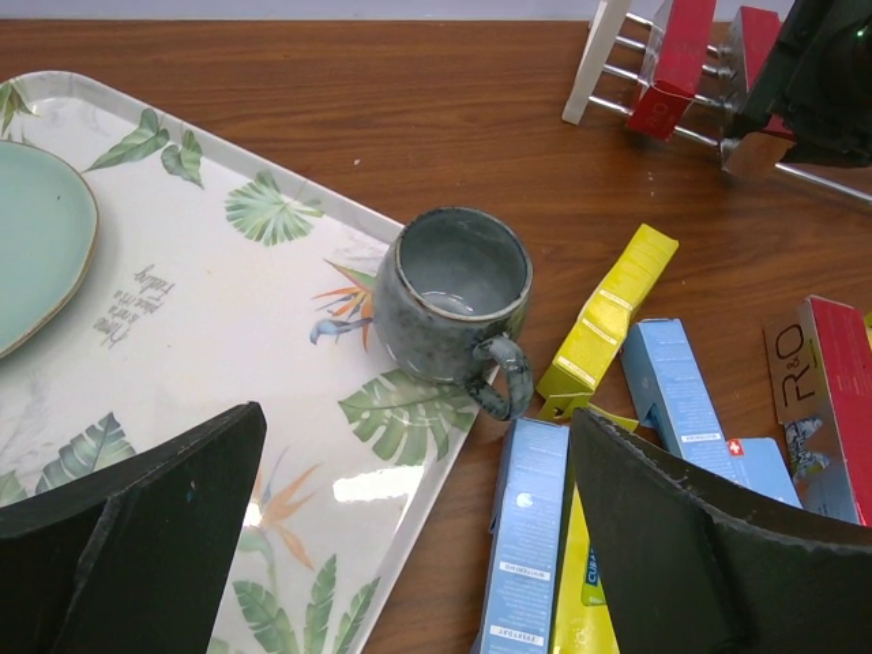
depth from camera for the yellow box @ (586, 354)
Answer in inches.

13.3

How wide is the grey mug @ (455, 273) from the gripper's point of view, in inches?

3.5

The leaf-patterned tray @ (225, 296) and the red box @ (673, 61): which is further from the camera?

red box

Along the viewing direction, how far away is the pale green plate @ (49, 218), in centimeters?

35.9

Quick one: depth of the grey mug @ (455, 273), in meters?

0.359

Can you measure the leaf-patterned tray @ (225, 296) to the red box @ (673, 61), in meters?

0.415

